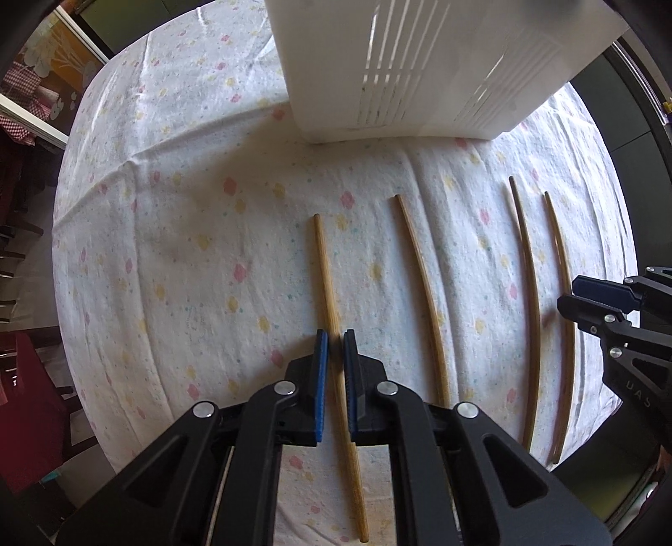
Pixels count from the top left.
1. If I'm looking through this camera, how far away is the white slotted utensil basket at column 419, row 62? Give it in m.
It's roughly 0.069 m from the lens.
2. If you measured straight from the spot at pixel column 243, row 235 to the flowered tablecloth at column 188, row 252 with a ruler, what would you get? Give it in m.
I'd say 0.035 m.
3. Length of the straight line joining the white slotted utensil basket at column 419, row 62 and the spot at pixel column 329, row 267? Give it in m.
Close to 0.104 m.
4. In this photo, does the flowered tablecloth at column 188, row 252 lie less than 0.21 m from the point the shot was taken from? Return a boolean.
true
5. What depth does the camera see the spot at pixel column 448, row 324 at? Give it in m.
The camera is 0.130 m from the spot at pixel column 448, row 324.
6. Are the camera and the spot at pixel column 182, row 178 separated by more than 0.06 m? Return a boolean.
true
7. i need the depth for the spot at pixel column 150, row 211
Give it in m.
The camera is 0.132 m from the spot at pixel column 150, row 211.
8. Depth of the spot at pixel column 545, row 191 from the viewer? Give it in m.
Somewhere near 0.133 m.
